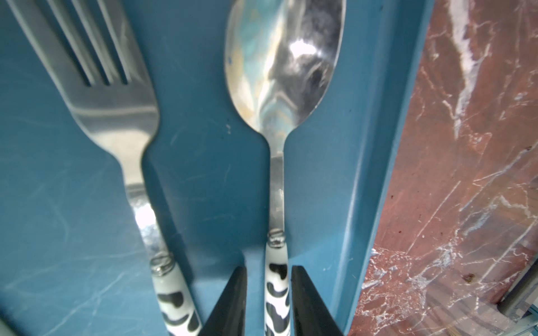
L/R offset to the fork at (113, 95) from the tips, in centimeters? left 4.7 cm
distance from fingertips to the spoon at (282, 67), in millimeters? 88 mm
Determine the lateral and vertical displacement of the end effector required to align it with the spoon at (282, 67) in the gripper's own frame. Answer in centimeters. right 0.4 cm, up 8.8 cm
